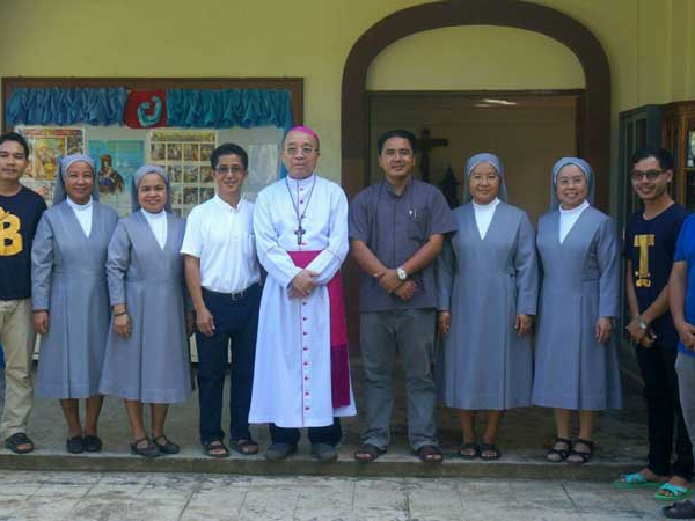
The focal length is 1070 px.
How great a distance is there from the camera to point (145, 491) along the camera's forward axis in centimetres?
541

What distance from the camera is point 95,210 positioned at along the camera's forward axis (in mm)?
5832

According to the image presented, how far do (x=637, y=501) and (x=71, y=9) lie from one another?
572 centimetres

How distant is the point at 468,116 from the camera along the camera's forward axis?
13548 millimetres

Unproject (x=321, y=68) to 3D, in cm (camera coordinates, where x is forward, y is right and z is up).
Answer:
(842, -21, 151)

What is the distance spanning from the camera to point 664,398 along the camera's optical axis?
5477mm

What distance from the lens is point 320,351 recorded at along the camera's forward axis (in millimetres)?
5684

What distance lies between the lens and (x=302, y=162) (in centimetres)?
567

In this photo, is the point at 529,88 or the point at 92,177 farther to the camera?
the point at 529,88

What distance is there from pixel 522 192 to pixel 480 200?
26.0 ft

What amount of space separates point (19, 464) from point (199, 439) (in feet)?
3.34

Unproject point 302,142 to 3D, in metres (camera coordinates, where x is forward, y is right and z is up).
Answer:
(5.66, -0.24, 0.62)

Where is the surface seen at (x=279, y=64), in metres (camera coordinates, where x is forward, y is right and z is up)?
(8.41, -0.53, 1.55)

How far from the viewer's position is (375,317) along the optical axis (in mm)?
5775

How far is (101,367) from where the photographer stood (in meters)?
5.81

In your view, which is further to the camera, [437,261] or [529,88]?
[529,88]

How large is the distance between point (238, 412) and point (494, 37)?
3999 mm

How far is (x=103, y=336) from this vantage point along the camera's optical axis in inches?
229

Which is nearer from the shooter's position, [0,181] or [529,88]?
[0,181]

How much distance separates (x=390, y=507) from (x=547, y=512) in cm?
74

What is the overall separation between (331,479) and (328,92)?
3723mm
